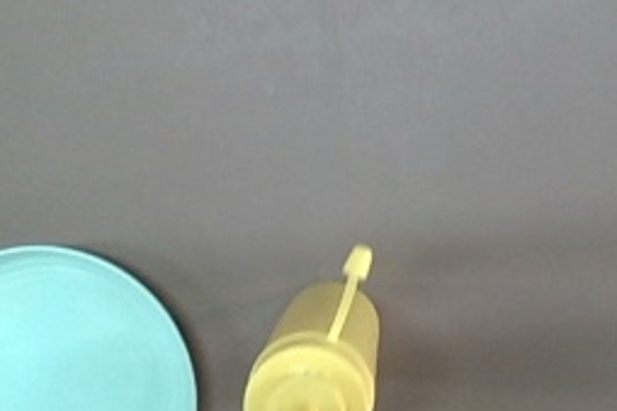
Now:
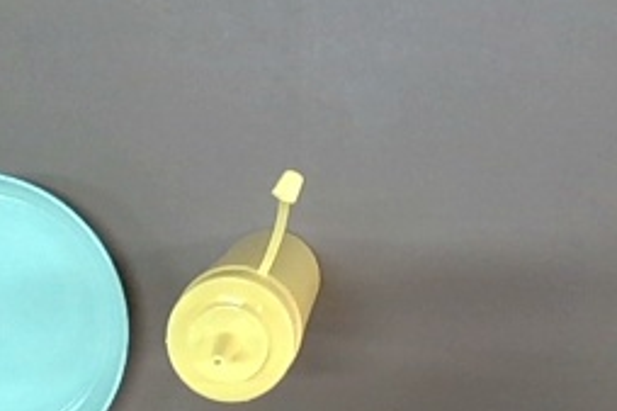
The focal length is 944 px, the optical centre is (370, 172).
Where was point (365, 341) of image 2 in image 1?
[429, 384]
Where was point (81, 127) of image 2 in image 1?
[135, 194]
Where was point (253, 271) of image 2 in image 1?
[324, 337]
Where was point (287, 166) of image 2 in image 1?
[345, 226]
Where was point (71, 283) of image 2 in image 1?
[136, 347]
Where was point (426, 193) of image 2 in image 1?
[479, 235]
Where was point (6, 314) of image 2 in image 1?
[74, 382]
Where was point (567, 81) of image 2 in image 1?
[611, 114]
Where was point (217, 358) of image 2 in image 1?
out of view
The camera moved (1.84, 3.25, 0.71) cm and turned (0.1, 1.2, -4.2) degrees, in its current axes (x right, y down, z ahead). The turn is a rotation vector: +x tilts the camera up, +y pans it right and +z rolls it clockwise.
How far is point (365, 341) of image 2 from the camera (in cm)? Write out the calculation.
Same point in image 1: (429, 384)
Lens distortion: small
Without the rotation = (429, 384) rotated by (-0.1, -1.2, 4.2) degrees = (393, 389)
Disparity in y = 389 - 341 = 48 px
Pixels from centre = 389 - 172 = 217 px
Depth = (focal length · move down - pixels from centre · move ahead) / disparity = (944 · 3.25 - 217 · 0.71) / 48 = (3068 - 154.07) / 48 = 2913.93 / 48 = 60.7 cm
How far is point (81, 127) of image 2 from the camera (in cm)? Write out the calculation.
Same point in image 1: (135, 194)
Lens distortion: small
Without the rotation = (135, 194) rotated by (-0.1, -1.2, 4.2) degrees = (113, 178)
Disparity in y = 178 - 127 = 51 px
Pixels from centre = 178 - 172 = 6 px
Depth = (focal length · move down - pixels from centre · move ahead) / disparity = (944 · 3.25 - 6 · 0.71) / 51 = (3068 - 4.26) / 51 = 3063.74 / 51 = 60.1 cm
